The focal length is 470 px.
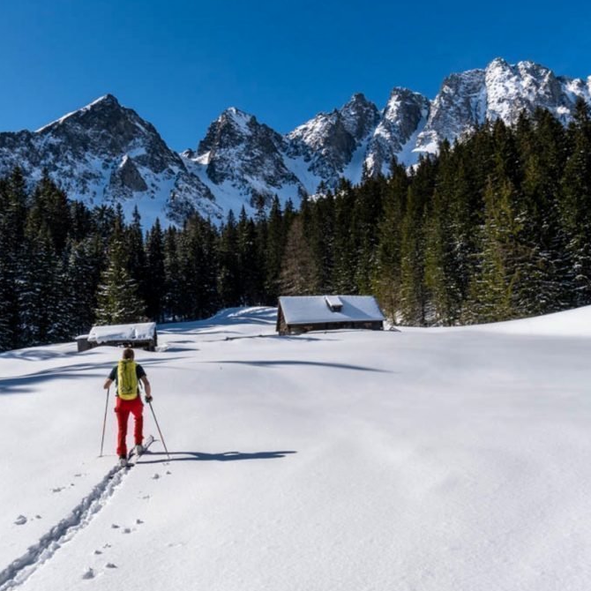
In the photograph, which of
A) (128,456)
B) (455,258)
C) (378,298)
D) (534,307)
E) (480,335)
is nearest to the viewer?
(128,456)

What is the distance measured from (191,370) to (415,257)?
44899 mm

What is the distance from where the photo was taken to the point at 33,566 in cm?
463

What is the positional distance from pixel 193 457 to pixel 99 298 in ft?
167

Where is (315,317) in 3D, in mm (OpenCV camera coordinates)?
(1870, 2184, 45448)

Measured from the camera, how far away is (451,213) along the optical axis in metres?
54.6

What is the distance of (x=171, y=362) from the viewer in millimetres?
20467

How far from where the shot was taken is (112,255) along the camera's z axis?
5662cm

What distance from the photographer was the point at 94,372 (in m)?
16.8

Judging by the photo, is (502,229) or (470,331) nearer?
(470,331)

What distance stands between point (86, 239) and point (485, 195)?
2056 inches

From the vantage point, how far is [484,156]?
57.4m

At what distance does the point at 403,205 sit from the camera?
67384 millimetres

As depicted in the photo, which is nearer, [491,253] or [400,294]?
[491,253]

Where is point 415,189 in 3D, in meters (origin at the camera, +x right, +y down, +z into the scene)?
(16.39, -14.47, 65.72)

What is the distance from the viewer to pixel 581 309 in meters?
33.2

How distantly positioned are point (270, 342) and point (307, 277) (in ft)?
144

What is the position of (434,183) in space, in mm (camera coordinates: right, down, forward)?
(19049, -15295, 66269)

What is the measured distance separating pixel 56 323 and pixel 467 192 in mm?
49017

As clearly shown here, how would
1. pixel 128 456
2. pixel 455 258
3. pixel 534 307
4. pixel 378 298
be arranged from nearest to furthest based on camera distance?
pixel 128 456
pixel 534 307
pixel 455 258
pixel 378 298

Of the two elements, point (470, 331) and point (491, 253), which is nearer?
point (470, 331)

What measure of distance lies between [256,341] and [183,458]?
24.3m

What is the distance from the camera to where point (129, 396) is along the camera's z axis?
891 cm
